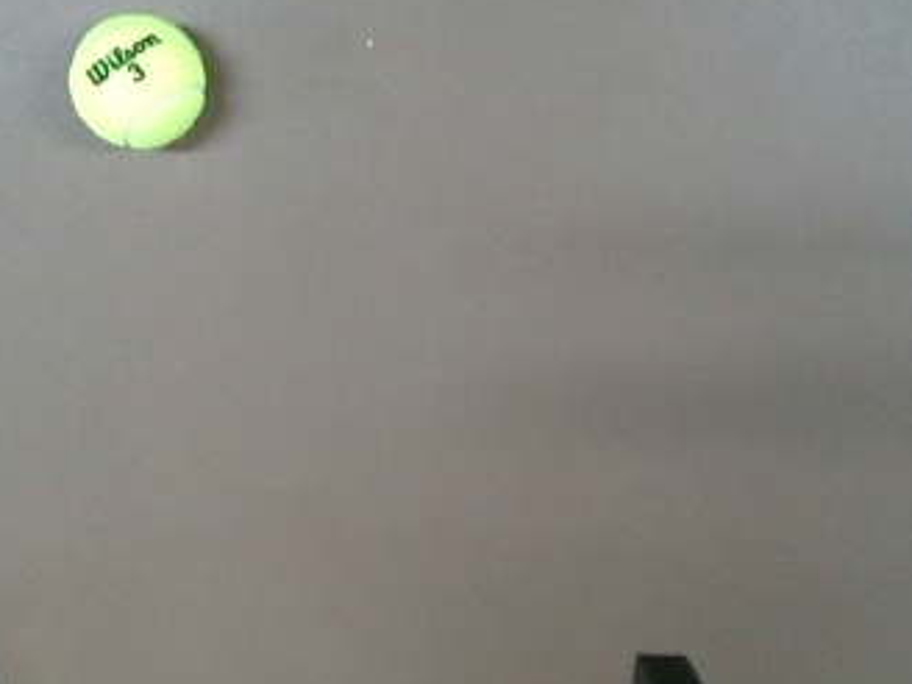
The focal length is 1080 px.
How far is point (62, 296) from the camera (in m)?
0.613
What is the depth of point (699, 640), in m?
0.652
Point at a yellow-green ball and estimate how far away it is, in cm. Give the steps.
Pixel: (137, 79)
Opposite edges: (70, 82), (204, 82)
Apparent size = 204 - 70 = 134 px
Physical size: about 6.6 cm
Depth = focal length * physical size / apparent size = 1080 * 6.6 / 134 = 53.2 cm
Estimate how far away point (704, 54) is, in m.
0.589
